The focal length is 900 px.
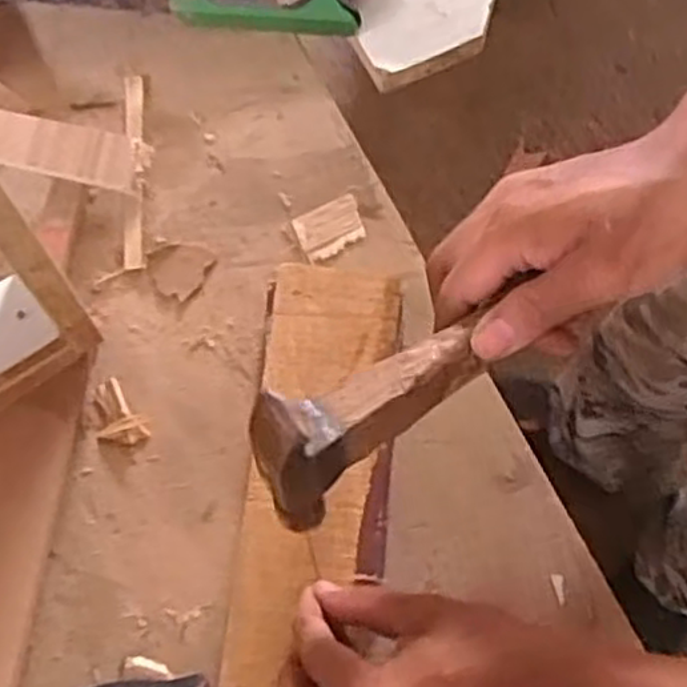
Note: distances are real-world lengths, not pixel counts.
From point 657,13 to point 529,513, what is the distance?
1.445m

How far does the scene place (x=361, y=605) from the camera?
427mm

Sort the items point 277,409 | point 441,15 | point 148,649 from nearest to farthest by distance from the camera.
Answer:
point 277,409
point 148,649
point 441,15

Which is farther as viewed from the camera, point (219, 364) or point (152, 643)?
point (219, 364)

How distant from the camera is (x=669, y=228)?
0.367 m

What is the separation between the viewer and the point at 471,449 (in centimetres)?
49.6

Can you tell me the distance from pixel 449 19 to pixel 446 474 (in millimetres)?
305

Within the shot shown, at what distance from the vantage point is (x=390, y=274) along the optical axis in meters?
0.530

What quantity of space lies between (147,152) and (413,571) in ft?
0.975

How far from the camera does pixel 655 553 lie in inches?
43.21

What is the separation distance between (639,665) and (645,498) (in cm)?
87.7

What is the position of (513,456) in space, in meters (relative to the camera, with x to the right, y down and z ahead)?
(0.093, 0.062, 0.493)

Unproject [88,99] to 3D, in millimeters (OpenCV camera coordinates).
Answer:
(-168, -161, 587)

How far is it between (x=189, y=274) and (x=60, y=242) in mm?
81

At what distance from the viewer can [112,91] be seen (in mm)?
586

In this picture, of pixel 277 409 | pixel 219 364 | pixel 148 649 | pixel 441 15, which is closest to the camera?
pixel 277 409

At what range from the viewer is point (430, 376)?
1.278 feet

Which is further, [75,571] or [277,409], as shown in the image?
[75,571]

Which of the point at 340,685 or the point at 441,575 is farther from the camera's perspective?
the point at 441,575

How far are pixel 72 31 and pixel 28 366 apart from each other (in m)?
0.263

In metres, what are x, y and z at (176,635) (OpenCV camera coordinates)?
(-0.087, 0.152, 0.471)

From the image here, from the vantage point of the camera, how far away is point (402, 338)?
521mm

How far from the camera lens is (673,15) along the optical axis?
164.1 centimetres
